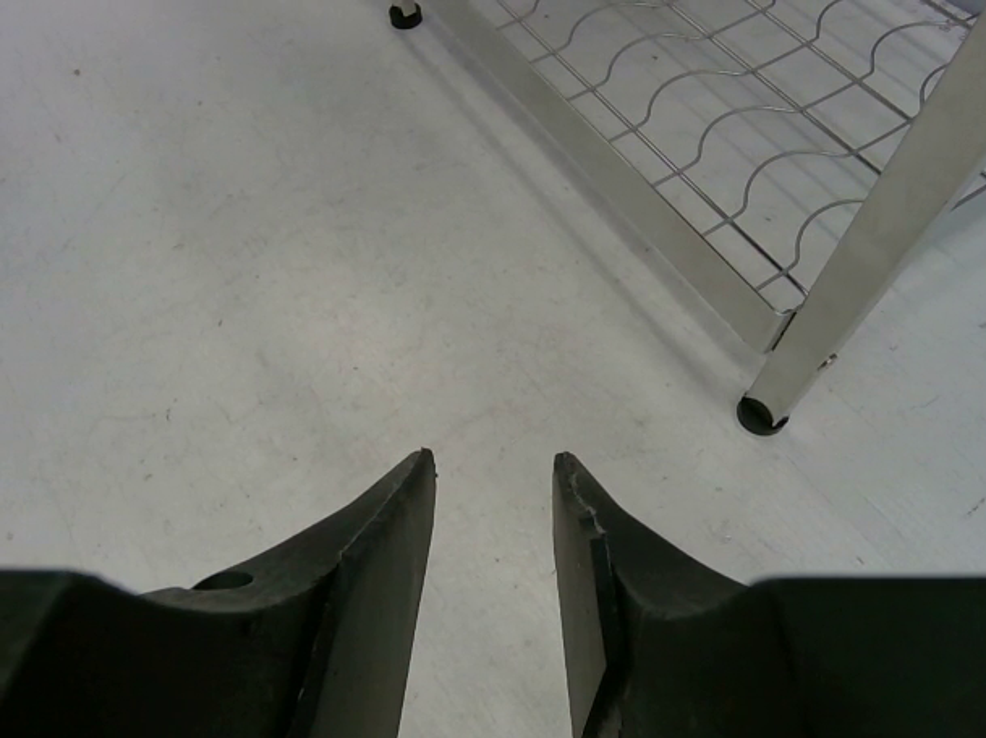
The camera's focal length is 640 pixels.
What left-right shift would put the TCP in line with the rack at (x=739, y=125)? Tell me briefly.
It's 14.2 cm to the right.

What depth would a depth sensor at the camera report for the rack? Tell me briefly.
That's 39.5 cm.

